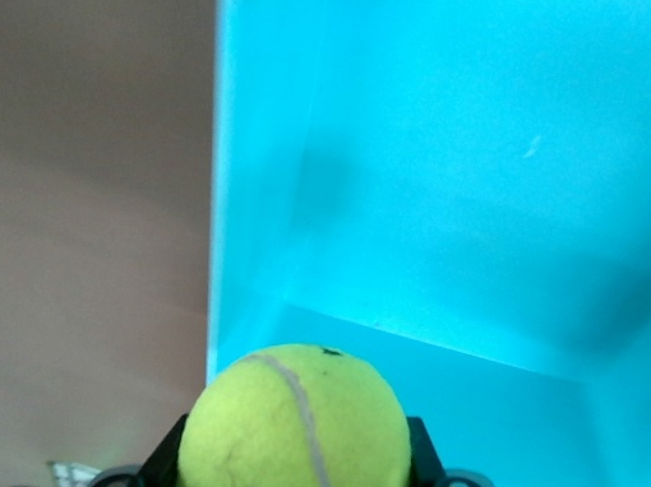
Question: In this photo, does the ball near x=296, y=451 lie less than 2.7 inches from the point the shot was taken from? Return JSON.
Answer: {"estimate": false}

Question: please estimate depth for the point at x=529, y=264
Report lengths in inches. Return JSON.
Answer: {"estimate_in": 11.2}

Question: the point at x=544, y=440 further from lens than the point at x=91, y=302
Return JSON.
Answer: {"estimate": false}

